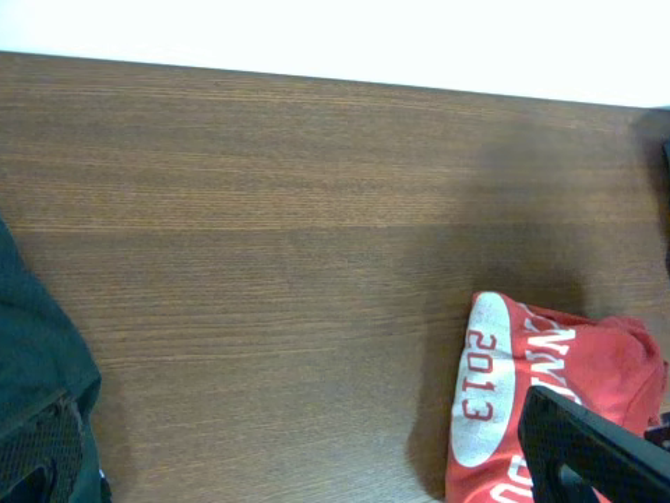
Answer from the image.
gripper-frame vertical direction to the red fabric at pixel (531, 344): down
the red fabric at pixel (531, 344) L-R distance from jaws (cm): right: 18.8
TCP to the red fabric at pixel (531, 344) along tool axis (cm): 23.0
